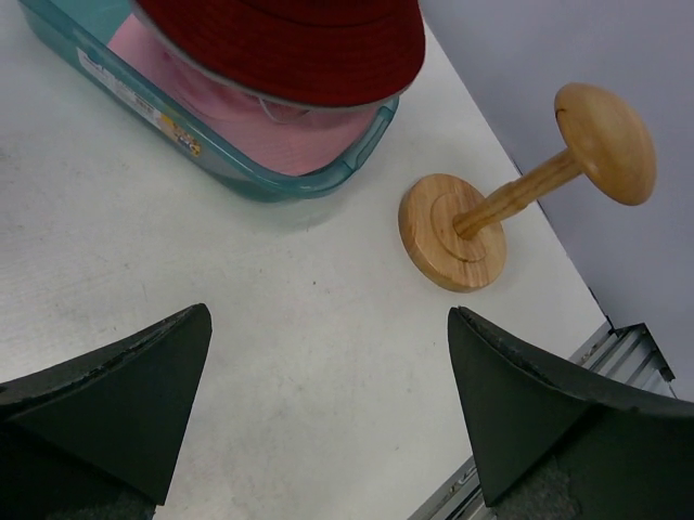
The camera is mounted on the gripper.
Operator: What's the extra depth of the surface at (x=526, y=42) beyond the surface at (x=100, y=164)?
Robot: 0.272 m
Operator: Estimate how far from the lens the pale pink hat located at (x=293, y=135) is.
Robot: 0.392 m
Operator: Can you tell if the surface at (x=495, y=230) is more than 1 m away from the camera? Answer yes or no.
Robot: No
Operator: Quick one: depth of the surface at (x=377, y=420)?
Robot: 0.411 m
